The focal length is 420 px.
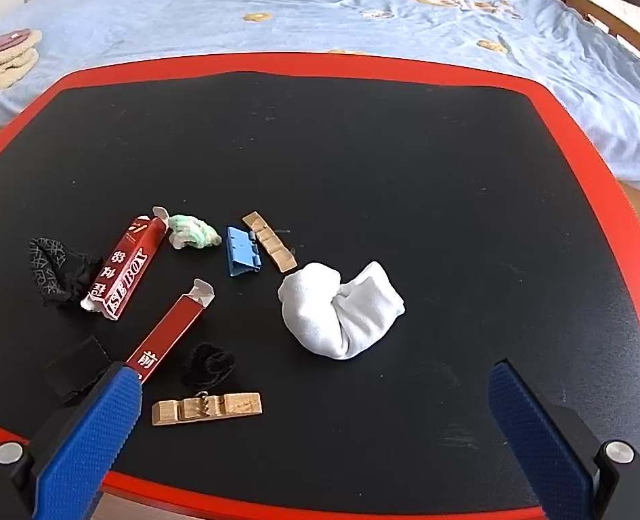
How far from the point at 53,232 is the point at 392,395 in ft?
0.947

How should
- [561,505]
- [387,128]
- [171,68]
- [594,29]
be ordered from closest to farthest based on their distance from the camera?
[561,505] < [387,128] < [171,68] < [594,29]

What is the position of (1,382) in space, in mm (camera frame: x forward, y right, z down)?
(206, -208, 83)

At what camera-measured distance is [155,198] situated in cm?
31.9

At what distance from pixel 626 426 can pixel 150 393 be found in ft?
0.919

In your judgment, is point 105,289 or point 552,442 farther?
point 105,289

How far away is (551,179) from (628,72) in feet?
2.335

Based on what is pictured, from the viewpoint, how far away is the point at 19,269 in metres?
0.270

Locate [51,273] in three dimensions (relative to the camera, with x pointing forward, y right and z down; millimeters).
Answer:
(216, -163, 9)

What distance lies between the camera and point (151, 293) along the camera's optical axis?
25.7cm

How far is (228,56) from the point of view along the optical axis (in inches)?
20.22

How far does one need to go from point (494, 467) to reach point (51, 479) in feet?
0.643

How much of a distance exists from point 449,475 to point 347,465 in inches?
2.04

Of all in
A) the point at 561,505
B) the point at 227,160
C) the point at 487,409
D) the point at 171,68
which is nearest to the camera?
the point at 561,505

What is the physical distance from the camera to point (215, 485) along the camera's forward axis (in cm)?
17.9

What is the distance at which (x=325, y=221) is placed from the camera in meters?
0.299

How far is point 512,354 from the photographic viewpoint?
0.737 ft

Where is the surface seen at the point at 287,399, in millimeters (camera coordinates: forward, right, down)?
(212, -17, 74)

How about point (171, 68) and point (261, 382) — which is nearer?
point (261, 382)

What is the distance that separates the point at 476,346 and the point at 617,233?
0.614 feet

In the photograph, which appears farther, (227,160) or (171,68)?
(171,68)

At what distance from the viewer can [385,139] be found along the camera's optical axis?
37.1 cm

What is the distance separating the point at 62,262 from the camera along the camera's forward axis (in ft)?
0.719
